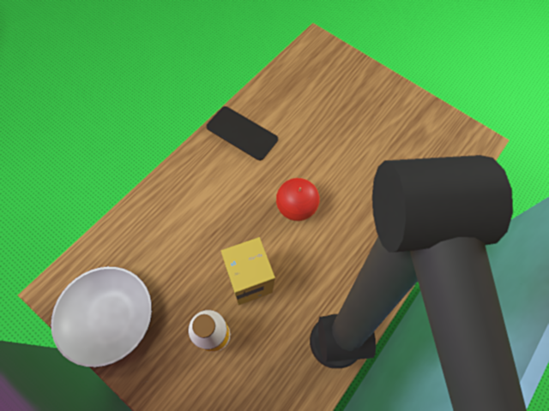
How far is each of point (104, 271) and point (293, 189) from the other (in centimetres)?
35.0

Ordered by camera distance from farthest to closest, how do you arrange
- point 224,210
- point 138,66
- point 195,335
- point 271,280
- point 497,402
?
point 138,66 > point 224,210 > point 271,280 > point 195,335 > point 497,402

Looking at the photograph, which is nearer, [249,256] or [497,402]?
[497,402]

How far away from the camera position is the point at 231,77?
175.7cm

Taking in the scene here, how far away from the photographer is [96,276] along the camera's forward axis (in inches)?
25.77

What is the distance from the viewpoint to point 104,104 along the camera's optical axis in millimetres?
1671

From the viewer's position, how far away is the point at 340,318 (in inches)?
18.97

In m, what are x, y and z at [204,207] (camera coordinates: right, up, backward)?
(-0.133, -0.004, -0.738)

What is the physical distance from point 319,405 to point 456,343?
418mm

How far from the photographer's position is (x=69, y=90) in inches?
66.72

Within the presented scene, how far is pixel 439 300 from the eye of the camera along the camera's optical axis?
26.0cm

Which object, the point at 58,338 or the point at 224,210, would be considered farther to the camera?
the point at 224,210

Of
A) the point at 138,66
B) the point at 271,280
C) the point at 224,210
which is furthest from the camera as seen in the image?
the point at 138,66

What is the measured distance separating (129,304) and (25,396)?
203 millimetres

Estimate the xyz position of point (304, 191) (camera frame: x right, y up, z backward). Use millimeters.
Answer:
(52, 25, -679)

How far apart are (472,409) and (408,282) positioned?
0.326 feet

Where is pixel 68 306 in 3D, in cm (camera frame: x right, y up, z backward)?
(-33.9, -16.5, -63.7)

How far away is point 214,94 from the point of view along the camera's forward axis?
5.627 feet

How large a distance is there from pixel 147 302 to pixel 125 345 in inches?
2.90

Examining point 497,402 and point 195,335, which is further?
point 195,335

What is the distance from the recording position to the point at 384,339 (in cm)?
132.6

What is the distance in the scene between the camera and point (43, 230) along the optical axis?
4.708ft

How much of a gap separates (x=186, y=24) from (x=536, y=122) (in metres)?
1.674
